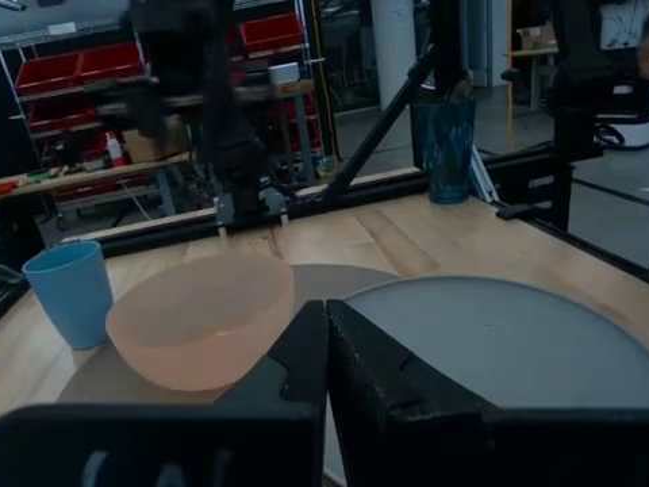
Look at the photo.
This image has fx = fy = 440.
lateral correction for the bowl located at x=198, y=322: Left
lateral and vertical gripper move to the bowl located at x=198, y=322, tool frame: Left: 112 millimetres and down: 179 millimetres
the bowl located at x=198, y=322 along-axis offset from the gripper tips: 316 millimetres
